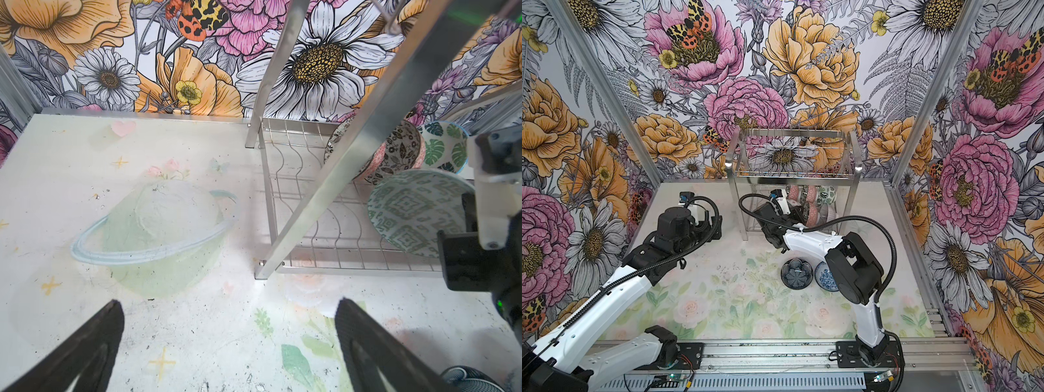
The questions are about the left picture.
(1) If I wanted my jaws lined up with the green geometric bowl @ column 414, row 210, how far would I slide sideways? Reply in plain English.
Solution: The lateral move that lines the hand up with the green geometric bowl @ column 414, row 210 is 25.7 cm right.
(2) depth from camera for the green geometric bowl @ column 414, row 210
Reply in plain English.
Solution: The camera sees the green geometric bowl @ column 414, row 210 at a depth of 30.4 cm.
